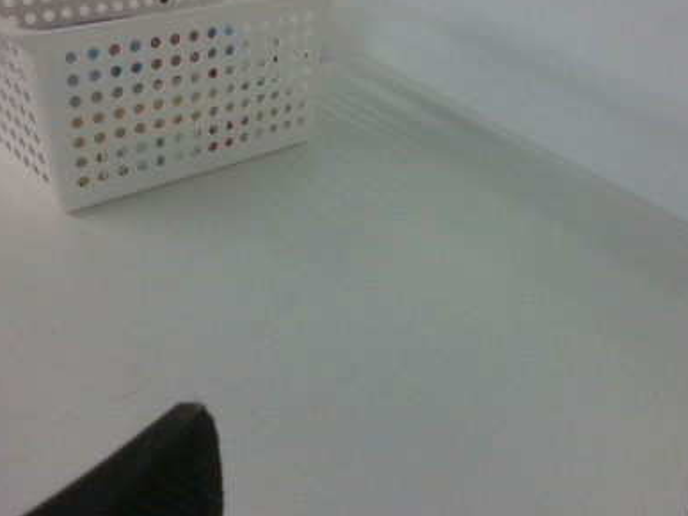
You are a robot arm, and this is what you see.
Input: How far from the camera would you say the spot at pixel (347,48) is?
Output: Approx. 98.4 cm.
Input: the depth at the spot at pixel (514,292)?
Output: Approx. 57.6 cm.
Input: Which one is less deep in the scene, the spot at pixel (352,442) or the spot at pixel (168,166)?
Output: The spot at pixel (352,442).
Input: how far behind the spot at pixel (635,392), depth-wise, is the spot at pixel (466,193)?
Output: Approx. 19.3 cm.
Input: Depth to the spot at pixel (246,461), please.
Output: Approx. 43.7 cm.
